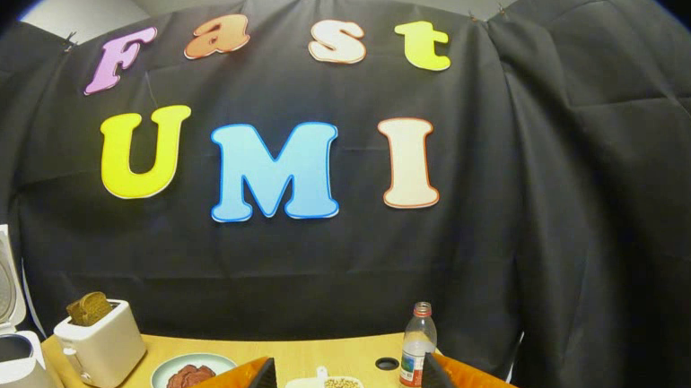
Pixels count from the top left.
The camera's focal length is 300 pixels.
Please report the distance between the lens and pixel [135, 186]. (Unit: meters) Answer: Roughly 0.679 m.
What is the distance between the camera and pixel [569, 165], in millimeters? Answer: Close to 618 mm.
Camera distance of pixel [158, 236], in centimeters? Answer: About 68.9 cm from the camera.
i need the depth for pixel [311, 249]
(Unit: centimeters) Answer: Around 75.3 cm.
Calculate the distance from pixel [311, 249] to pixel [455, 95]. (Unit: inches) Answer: I'd say 28.5 in.
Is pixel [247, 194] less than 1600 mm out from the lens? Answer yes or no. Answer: Yes.
